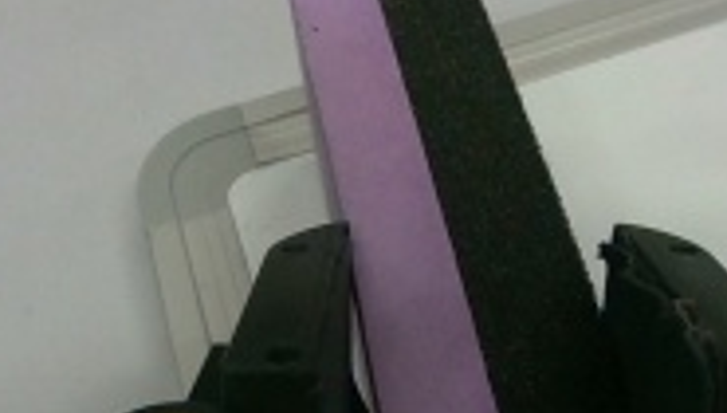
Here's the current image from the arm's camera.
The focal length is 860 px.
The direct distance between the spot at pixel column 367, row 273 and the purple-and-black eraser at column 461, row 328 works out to 0.01 m.
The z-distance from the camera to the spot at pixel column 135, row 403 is 0.16 m.
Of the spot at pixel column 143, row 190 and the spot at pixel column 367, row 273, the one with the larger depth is the spot at pixel column 143, row 190.
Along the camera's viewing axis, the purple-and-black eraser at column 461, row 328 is 0.09 m out.
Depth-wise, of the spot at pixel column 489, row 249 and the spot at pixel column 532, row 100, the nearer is the spot at pixel column 489, row 249.
